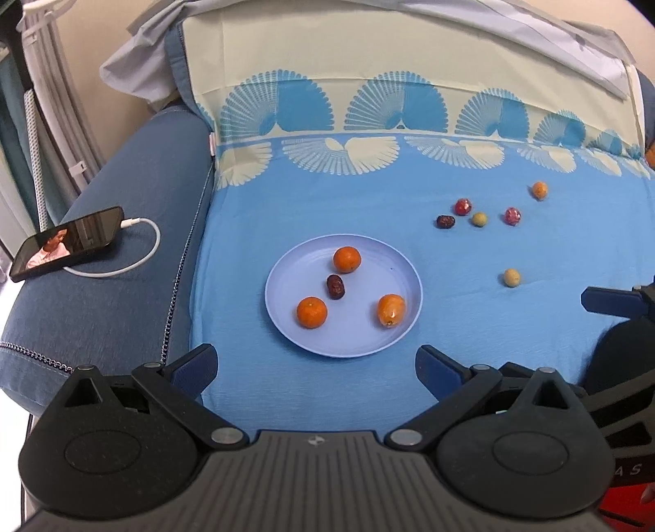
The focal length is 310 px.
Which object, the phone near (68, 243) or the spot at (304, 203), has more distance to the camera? the spot at (304, 203)
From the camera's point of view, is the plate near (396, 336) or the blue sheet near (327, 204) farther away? the blue sheet
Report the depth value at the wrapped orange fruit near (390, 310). around 34.6 cm
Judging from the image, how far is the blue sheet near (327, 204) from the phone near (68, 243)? around 42.6 cm
